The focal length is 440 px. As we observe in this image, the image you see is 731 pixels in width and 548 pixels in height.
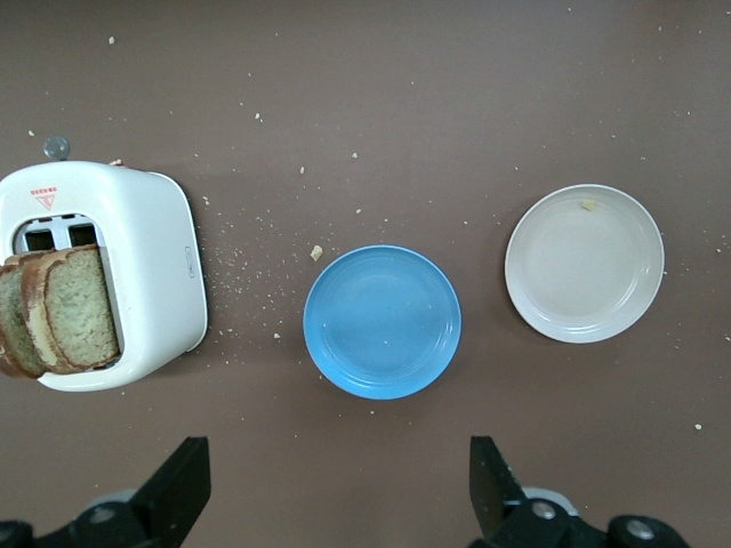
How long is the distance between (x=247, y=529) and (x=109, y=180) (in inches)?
19.35

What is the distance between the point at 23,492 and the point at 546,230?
78.9 centimetres

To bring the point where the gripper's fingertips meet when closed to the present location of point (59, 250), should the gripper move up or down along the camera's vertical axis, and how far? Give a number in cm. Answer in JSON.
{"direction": "up", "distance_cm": 8.8}

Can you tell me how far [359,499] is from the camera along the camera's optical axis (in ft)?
1.99

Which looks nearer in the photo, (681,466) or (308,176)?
(308,176)

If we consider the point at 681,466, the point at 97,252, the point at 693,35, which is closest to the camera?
the point at 97,252

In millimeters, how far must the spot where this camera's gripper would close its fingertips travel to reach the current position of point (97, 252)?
360

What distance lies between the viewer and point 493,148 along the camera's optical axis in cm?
54.9

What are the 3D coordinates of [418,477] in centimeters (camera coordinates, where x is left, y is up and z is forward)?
(-6.7, -27.1, 60.1)

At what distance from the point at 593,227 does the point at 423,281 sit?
223 millimetres

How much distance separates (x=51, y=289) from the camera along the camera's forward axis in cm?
35.5

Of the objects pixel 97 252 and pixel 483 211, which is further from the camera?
pixel 483 211

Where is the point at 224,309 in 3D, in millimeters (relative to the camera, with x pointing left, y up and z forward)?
(189, -40, 578)

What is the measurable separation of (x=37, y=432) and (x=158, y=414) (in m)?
0.17

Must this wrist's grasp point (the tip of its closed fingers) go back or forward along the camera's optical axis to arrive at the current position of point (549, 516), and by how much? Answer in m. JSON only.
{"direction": "back", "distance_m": 0.064}

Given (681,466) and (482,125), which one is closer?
(482,125)

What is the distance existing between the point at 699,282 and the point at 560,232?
0.639ft

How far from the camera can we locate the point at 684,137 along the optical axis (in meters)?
0.54

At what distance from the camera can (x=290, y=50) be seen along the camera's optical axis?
53.9 centimetres

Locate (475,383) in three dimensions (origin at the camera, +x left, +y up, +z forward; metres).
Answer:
(-0.141, -0.137, 0.584)

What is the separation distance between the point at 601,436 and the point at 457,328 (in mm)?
253

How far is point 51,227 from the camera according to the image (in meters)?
0.41

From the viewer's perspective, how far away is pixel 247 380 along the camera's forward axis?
0.59 meters

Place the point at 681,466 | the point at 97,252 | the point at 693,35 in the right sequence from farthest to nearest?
the point at 681,466, the point at 693,35, the point at 97,252

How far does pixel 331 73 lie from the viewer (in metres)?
0.54

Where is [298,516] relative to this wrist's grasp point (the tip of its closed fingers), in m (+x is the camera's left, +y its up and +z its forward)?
(0.088, -0.268, 0.446)

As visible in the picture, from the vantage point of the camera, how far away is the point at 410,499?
60.5 cm
